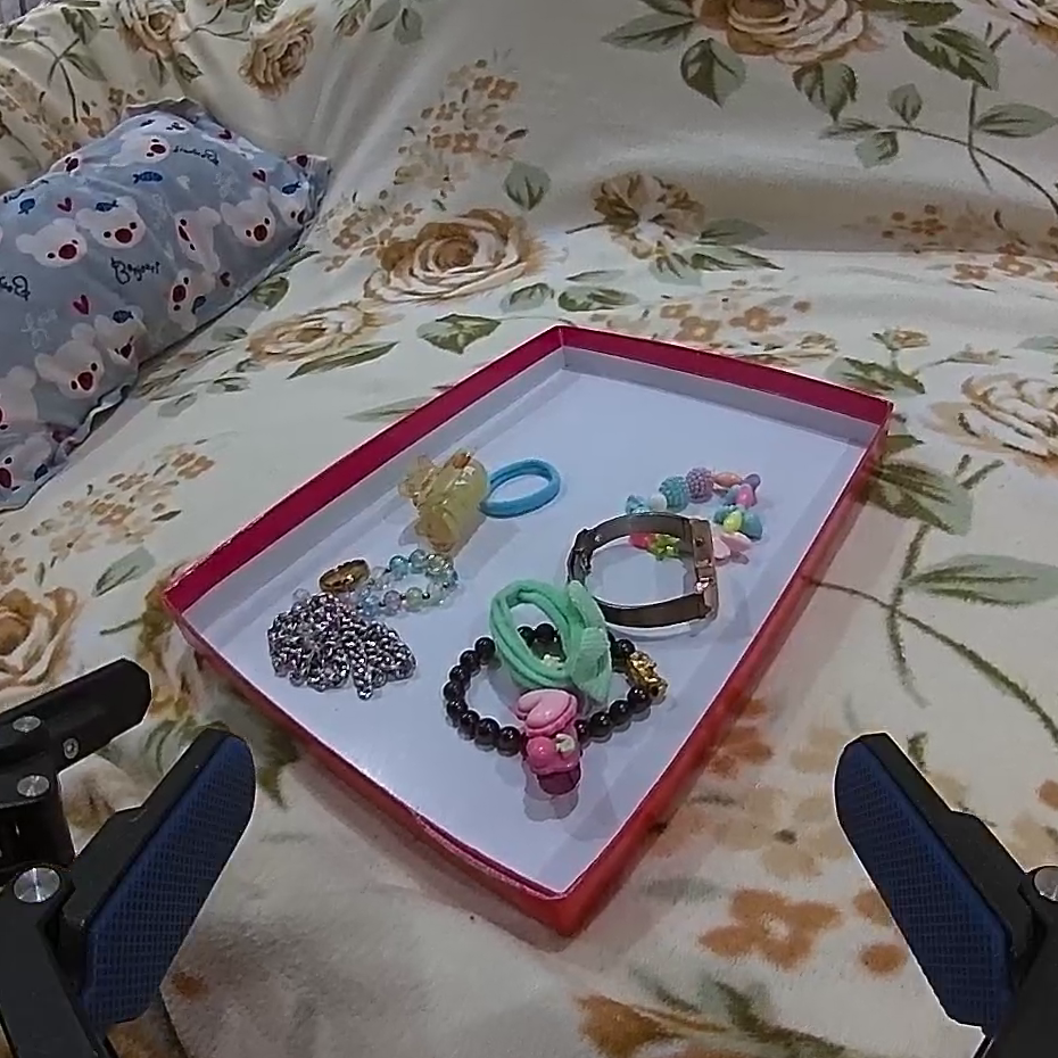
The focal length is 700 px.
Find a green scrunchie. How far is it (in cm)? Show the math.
Location: (572, 612)
Opposite edges: (495, 641), (609, 641)
Span in the image = 609 - 495 = 114 px
Actual span: about 3.9 cm
Distance = focal length * actual span / span in the image = 700 * 3.9 / 114 = 23.9 cm
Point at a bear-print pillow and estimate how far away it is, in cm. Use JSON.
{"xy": [10, 335], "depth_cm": 48.4}
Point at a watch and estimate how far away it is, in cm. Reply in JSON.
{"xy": [693, 535], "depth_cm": 26.5}
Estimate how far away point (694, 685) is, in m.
0.234
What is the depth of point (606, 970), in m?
0.152
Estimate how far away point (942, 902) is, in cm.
6.6
